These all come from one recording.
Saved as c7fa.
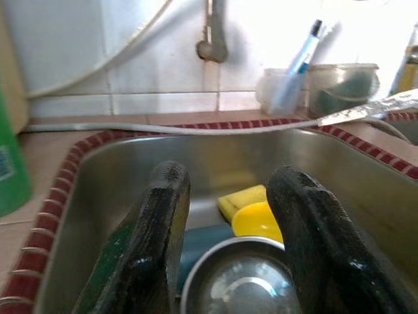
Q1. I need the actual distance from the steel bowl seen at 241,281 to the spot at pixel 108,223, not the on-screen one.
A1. 20.2 centimeters

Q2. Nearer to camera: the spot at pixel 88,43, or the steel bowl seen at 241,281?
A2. the steel bowl seen at 241,281

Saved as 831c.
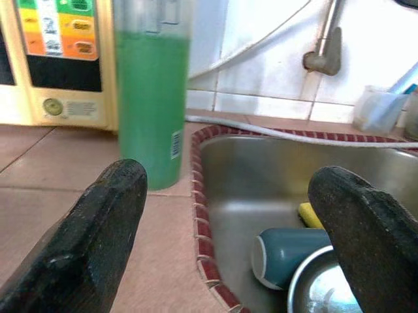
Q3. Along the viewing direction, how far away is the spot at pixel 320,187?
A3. 9.6 centimeters

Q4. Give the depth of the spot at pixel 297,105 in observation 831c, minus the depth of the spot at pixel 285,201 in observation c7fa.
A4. 41.6 centimeters

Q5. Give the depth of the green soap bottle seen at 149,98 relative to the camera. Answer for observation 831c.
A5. 20.7 centimeters

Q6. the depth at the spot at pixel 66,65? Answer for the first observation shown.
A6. 40.0 centimeters

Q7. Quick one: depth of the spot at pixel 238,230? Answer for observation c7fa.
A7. 36.6 centimeters

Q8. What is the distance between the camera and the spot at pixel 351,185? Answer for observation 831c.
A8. 8.2 centimeters

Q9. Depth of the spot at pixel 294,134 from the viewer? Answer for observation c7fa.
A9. 46.2 centimeters

